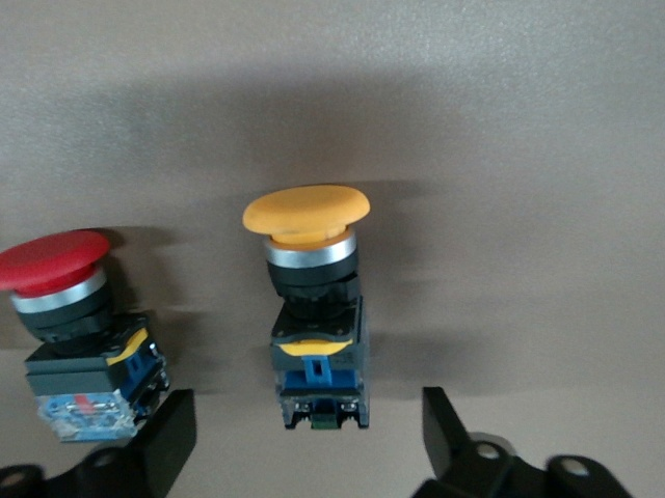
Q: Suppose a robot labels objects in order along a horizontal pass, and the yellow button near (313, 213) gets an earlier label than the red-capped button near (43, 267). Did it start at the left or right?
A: right
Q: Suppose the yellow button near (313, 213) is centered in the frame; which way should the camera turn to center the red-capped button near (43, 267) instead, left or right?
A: left
